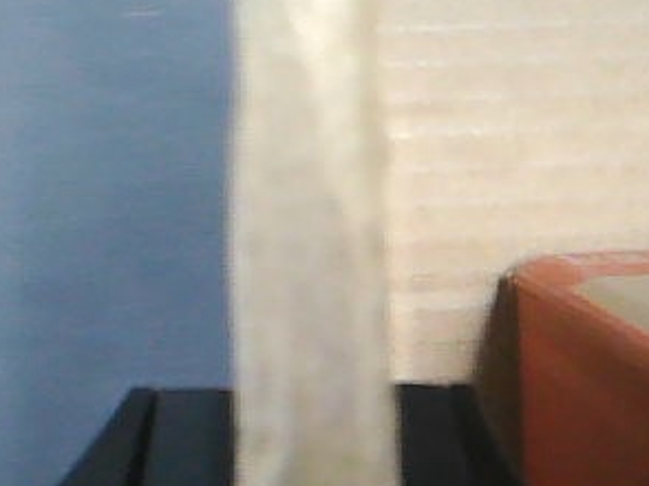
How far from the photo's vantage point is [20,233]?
53.2cm

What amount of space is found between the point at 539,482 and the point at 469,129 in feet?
0.257

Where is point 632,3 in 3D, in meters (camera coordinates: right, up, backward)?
(0.071, 0.056, -0.253)

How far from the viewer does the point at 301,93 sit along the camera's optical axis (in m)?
0.074

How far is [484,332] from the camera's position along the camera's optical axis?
0.250 metres

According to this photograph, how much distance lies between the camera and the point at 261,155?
2.97 inches

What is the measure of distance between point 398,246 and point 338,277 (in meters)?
0.176

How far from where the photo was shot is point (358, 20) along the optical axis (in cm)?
7.5

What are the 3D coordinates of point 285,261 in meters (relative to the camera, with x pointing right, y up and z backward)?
(-0.003, -0.001, -0.075)

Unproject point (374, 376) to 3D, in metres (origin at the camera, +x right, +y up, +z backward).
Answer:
(0.003, -0.009, -0.077)

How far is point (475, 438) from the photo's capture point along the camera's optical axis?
0.099 metres

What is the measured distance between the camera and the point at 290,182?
0.246ft

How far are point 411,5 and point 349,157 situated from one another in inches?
7.05

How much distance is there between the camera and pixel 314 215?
0.246ft

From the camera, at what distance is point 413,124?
248mm

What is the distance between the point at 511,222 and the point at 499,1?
5.1 centimetres
